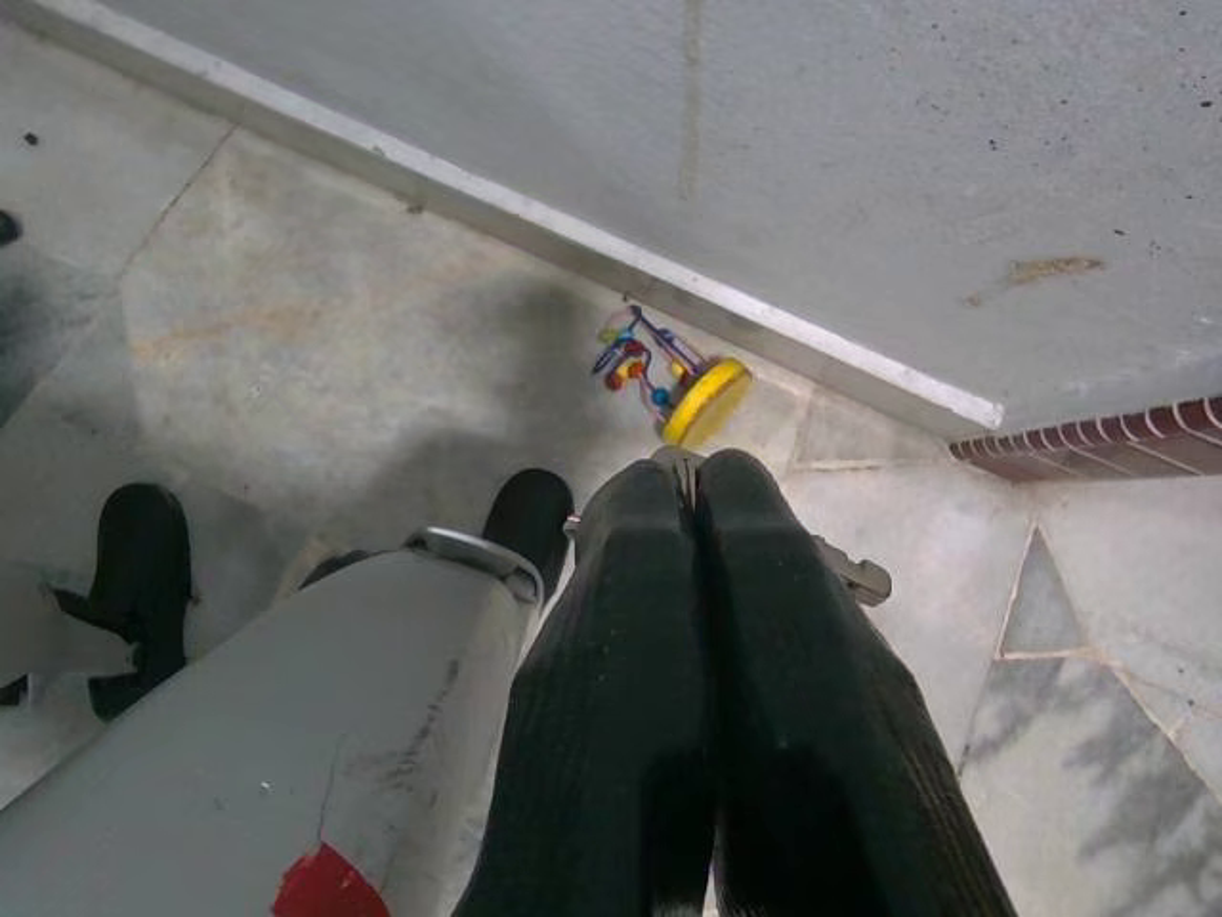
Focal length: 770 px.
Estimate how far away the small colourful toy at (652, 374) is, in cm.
65.4
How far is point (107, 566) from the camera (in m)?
0.627
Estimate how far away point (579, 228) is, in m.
0.578
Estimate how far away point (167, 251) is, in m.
0.671
